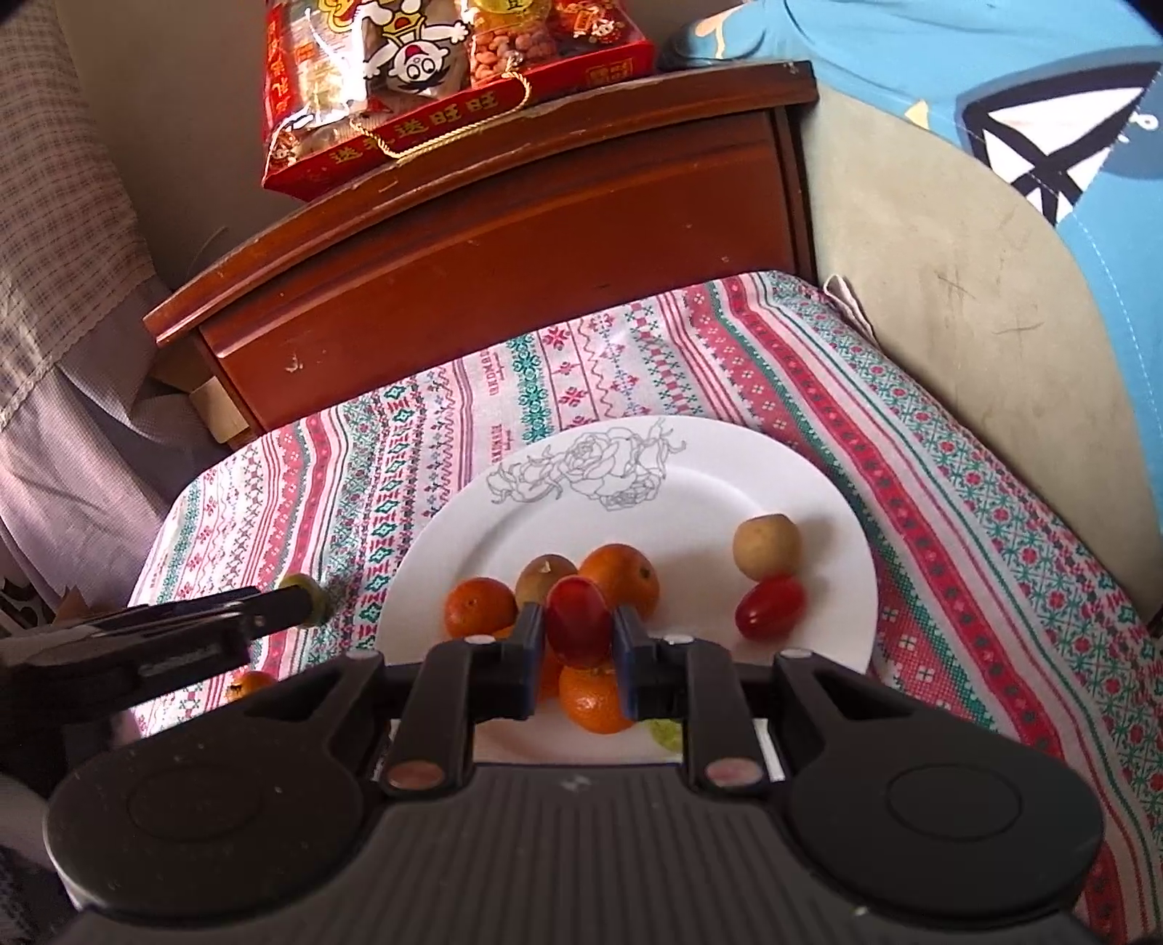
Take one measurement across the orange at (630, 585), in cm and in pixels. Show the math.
Physical size: about 3.2 cm
Opposite edges: (597, 548), (653, 611)
Size in the image = sqrt((653 - 597)^2 + (611 - 548)^2) = 84 px
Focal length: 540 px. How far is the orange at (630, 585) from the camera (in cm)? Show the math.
Depth = focal length * physical size / size in the image = 540 * 3.2 / 84 = 20.6 cm
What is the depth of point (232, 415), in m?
0.517
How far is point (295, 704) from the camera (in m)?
0.072
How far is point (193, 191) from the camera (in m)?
0.565
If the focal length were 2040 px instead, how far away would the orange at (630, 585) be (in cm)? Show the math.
Depth = focal length * physical size / size in the image = 2040 * 3.2 / 84 = 77.7 cm
